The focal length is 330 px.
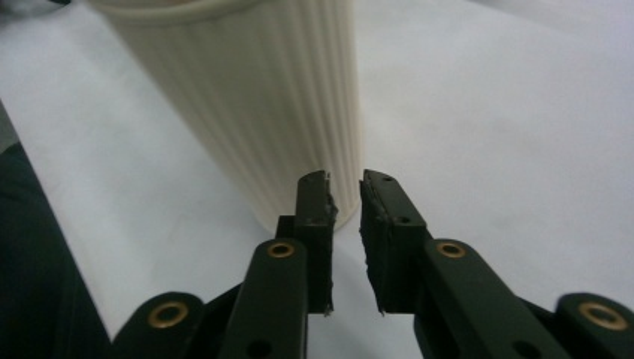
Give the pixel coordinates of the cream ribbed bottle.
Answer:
[247, 96]

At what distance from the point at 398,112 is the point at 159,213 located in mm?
141

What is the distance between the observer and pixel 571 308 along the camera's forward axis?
0.056 metres

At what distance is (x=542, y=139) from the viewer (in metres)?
0.157

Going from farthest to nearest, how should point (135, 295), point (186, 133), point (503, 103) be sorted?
point (186, 133)
point (503, 103)
point (135, 295)

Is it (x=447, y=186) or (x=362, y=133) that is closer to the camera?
(x=447, y=186)

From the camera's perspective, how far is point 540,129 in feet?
0.526

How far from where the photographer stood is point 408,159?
0.540 ft

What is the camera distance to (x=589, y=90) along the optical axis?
0.167 metres

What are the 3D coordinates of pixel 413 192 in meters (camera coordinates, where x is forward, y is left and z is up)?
(0.155, -0.046, -0.006)

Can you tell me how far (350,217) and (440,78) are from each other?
10.2 cm

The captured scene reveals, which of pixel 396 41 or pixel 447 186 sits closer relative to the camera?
pixel 447 186

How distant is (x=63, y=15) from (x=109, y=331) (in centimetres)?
30.8

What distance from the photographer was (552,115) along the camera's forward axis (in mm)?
163

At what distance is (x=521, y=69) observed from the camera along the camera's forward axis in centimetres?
18.1

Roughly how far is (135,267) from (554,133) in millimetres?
215

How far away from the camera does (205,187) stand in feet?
0.578

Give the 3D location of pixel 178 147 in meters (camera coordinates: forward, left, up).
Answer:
(0.194, 0.083, 0.019)
